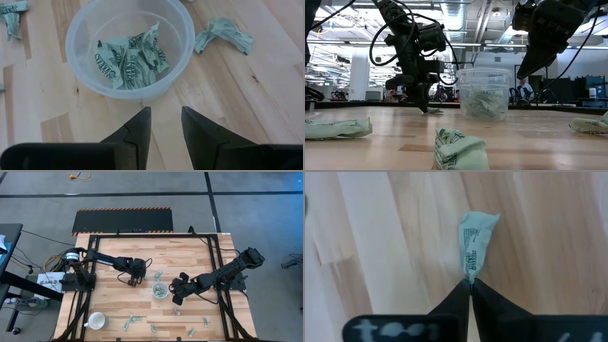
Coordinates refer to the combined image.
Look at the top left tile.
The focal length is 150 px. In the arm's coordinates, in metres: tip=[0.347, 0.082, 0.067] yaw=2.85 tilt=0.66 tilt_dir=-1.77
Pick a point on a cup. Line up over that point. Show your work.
Cup: pixel (142, 93)
Where the gripper would land: (166, 121)
Offset right in the image: about -0.018 m
Offset up in the image: about 0.014 m
Image right, in the arm's axes = (cos(yaw), sin(yaw)) = (cos(2.85), sin(2.85)) = (-0.958, 0.287)
Image up, in the arm's axes = (-sin(yaw), cos(yaw)) = (-0.287, -0.958)
Move = offset right * image right + offset up * image up = -0.018 * (-0.958, 0.287) + 0.014 * (-0.287, -0.958) = (0.013, -0.019) m
Goal = tip + move = (0.347, 0.082) + (0.013, -0.019) = (0.360, 0.063) m
Distance to move = sqrt(0.013^2 + (-0.019)^2) = 0.023 m
Lined up before the move (within 0.02 m)? 0.023 >= 0.02, so no
